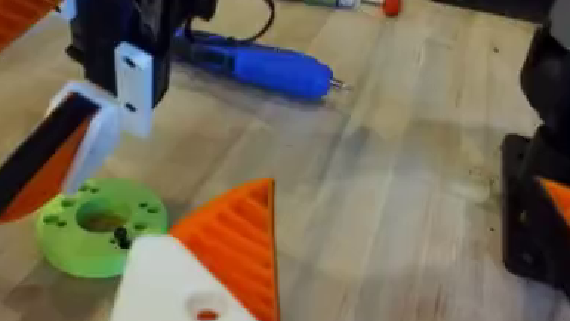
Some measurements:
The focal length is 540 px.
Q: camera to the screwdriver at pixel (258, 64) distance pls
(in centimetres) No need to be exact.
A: 57 cm
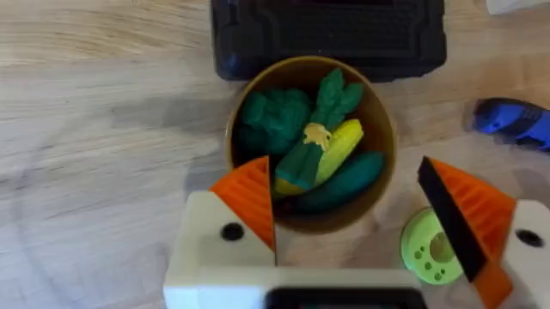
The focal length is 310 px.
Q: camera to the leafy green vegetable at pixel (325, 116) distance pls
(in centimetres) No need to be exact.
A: 24 cm
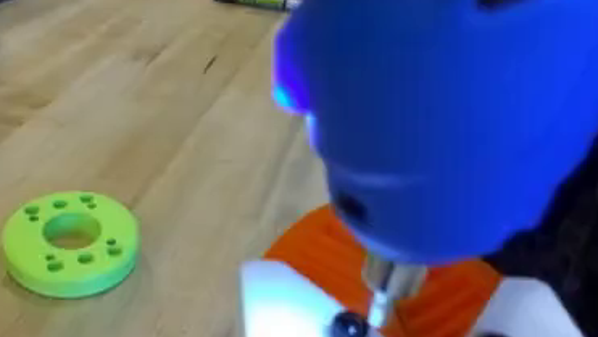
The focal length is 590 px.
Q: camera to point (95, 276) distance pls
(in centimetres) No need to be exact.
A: 34 cm
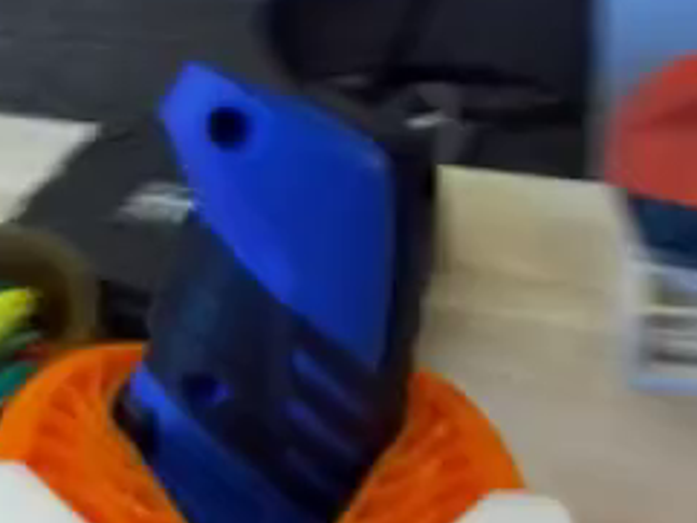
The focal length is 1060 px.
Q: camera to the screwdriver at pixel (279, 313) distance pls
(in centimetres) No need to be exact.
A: 17 cm
